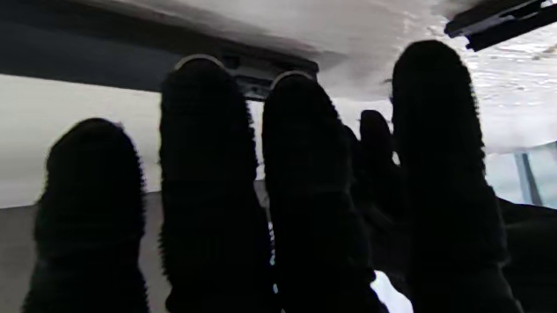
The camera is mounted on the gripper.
Of the two, pixel x=28, y=85 and pixel x=125, y=30, which one is farther back?
Out of pixel x=28, y=85 and pixel x=125, y=30, the one further from the camera is pixel x=28, y=85.
Give the depth of the small black cover at x=523, y=7 relative to the camera.
The distance from the camera to the small black cover at x=523, y=7 is 6.9 inches.
Give the 3D distance separating pixel x=20, y=170 and pixel x=545, y=119.
From pixel x=20, y=170 to pixel x=545, y=119 it is 19.5 inches.
the camera and pixel x=25, y=186 more than 35 inches apart?
no
Which is farther from the spot the photo was taken from, pixel x=6, y=48 or pixel x=301, y=183?
For pixel x=6, y=48 versus pixel x=301, y=183, the deeper object is pixel x=6, y=48.
I'd like to know which is nearer the camera: pixel x=545, y=119 or pixel x=20, y=170.
Between pixel x=20, y=170 and pixel x=545, y=119, the nearer to the camera turns out to be pixel x=20, y=170.
